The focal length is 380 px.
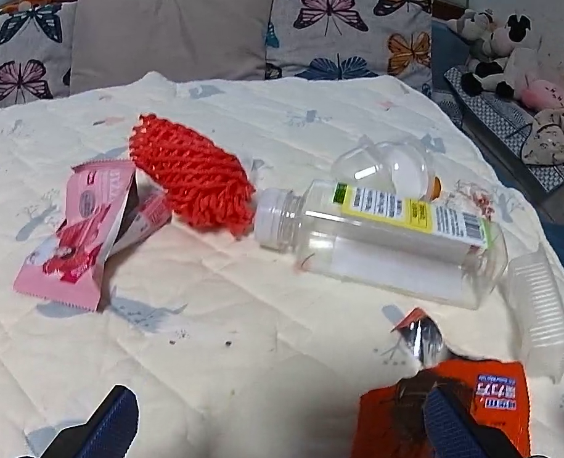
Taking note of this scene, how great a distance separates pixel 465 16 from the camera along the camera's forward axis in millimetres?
1141

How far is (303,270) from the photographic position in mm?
255

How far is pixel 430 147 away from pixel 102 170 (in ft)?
1.15

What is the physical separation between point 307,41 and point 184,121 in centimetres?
77.6

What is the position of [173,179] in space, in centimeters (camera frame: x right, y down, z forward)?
(-7.1, -3.4, 24.4)

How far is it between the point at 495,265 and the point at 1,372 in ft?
1.07

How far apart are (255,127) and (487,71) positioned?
1136mm

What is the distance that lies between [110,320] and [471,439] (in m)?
0.21

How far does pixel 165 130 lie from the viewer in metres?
0.26

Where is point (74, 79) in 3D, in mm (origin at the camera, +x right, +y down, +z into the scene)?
(-608, -471, 954)

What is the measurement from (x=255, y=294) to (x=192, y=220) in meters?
0.07

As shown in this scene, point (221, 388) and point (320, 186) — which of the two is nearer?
point (221, 388)

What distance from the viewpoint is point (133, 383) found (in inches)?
7.22

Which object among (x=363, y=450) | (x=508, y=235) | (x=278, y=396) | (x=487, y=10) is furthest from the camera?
(x=487, y=10)

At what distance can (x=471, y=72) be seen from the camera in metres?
1.16

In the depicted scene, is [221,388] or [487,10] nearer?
[221,388]

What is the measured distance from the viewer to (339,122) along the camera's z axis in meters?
0.44

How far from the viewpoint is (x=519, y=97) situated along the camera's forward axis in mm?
1027

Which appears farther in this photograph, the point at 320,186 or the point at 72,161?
the point at 72,161

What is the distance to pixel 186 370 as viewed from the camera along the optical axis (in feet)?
0.63

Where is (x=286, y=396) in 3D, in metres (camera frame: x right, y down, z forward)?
(0.003, 0.088, 0.188)

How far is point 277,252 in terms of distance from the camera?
26.6cm

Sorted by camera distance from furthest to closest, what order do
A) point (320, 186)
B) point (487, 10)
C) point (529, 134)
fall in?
point (487, 10) > point (529, 134) > point (320, 186)
